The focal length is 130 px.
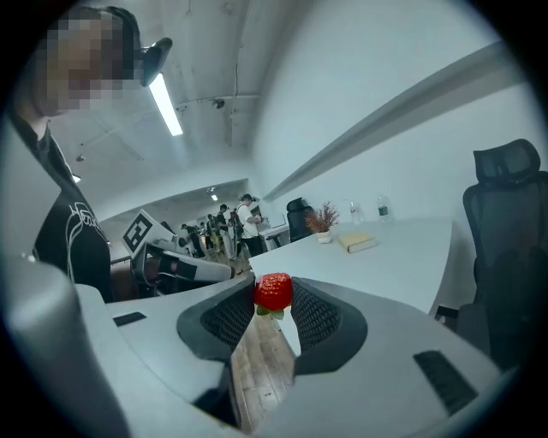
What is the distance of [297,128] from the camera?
4.117ft

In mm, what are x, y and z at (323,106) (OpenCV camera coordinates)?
(413, -944, 861)

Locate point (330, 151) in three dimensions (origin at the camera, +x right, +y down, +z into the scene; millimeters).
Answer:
(546, -647, 1139)

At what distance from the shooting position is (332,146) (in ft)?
3.34

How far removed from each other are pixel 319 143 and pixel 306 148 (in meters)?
0.21

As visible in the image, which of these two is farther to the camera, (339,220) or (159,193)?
(159,193)

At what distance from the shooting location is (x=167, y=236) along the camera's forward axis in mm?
186

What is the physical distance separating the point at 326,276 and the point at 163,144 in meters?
3.82

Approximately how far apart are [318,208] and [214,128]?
2.80 metres

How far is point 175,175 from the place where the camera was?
2.57m

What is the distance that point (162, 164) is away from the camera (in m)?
2.45

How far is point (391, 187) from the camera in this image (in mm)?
721

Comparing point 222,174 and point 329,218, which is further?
point 222,174

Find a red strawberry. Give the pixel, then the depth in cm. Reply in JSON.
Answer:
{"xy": [274, 292], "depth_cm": 9.6}

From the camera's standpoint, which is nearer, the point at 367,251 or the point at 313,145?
the point at 367,251

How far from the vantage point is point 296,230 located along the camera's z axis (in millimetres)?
1881

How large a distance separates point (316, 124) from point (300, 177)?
0.79 m

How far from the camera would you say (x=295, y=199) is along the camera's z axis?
6.084 feet
